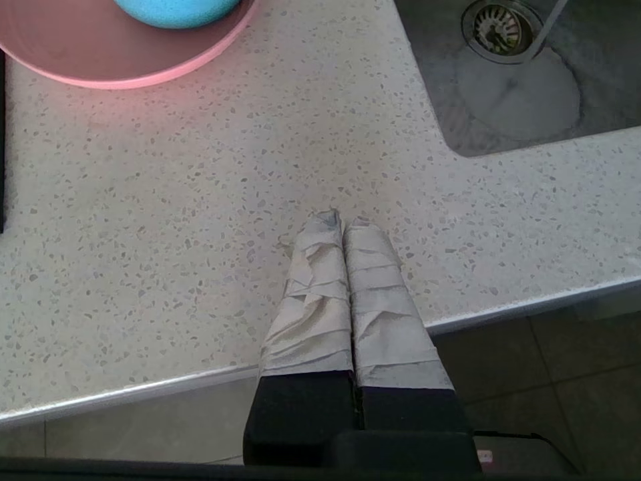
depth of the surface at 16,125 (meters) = 0.286
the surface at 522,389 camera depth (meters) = 1.059
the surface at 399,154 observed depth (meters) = 0.294
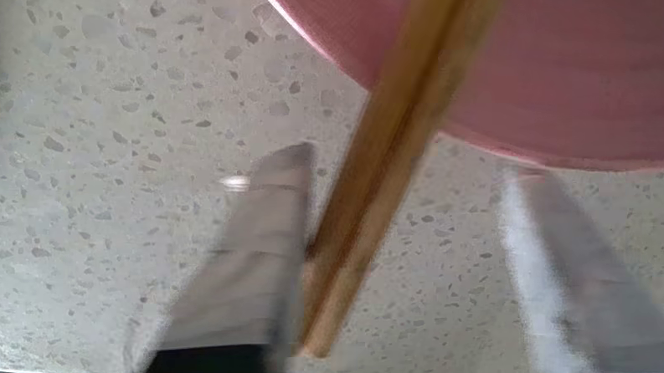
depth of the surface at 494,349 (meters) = 0.234
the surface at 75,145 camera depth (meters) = 0.141
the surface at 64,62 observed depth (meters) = 0.126
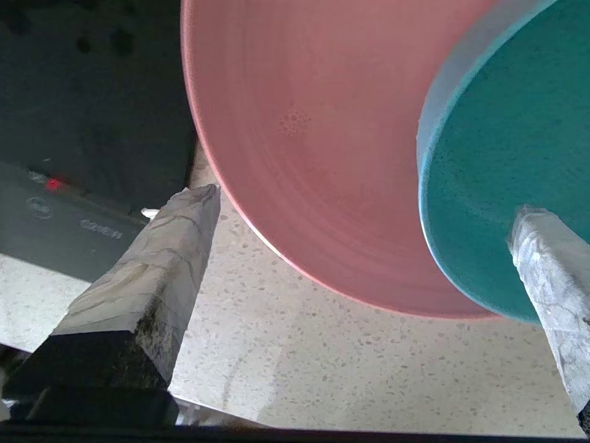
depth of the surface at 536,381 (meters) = 0.234
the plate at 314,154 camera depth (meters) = 0.163
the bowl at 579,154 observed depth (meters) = 0.149
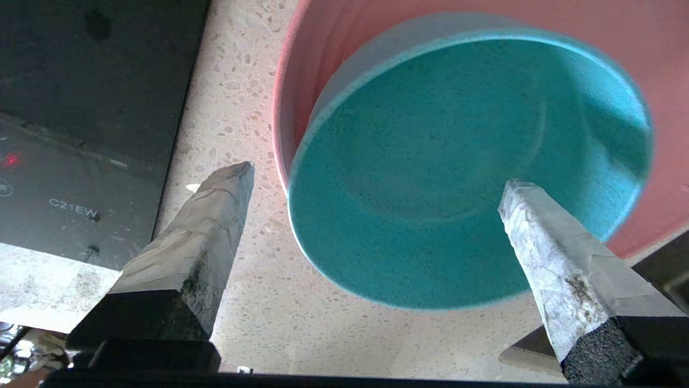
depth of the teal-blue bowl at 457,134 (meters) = 0.161
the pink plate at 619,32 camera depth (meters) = 0.138
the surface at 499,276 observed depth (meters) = 0.171
